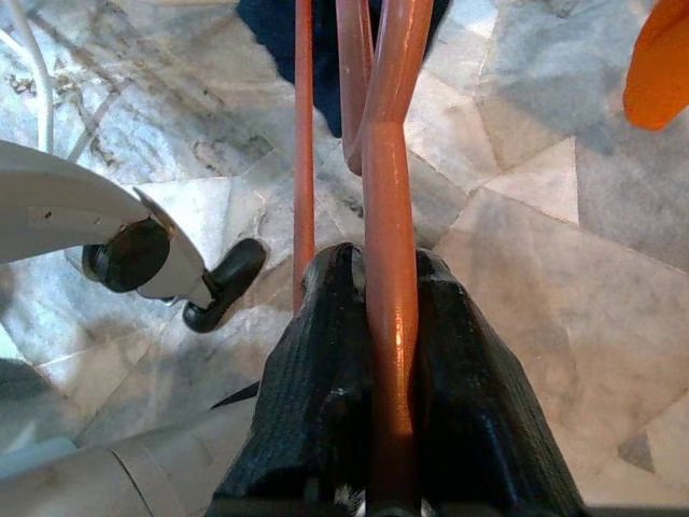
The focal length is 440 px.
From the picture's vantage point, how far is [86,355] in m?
0.775

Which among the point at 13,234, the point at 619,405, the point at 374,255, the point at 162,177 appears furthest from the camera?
the point at 162,177

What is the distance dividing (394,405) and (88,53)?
117.3cm

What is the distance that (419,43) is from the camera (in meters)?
0.071

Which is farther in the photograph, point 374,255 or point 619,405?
point 619,405

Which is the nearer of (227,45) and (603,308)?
(603,308)

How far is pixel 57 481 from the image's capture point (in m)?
0.184

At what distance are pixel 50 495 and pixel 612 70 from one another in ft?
3.149

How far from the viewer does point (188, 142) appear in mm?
861

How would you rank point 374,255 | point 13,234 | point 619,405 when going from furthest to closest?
point 619,405, point 13,234, point 374,255

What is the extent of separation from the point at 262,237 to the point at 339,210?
14.9cm

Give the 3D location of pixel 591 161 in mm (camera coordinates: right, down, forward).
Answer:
(425, -162, 750)

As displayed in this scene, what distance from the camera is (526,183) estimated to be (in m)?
0.755

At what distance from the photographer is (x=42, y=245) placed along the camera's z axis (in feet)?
1.100

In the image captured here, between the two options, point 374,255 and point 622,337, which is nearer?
point 374,255

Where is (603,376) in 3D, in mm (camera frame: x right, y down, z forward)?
(397, 188, 670)

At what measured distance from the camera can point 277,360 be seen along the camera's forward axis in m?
0.062

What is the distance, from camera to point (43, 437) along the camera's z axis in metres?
0.752

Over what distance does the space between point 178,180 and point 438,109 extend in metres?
0.516

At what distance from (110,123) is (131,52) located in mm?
175

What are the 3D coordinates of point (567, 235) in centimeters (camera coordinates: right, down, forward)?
(37.1, -3.2, 72.6)

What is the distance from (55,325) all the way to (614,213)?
1.008 m

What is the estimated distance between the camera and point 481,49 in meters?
0.831
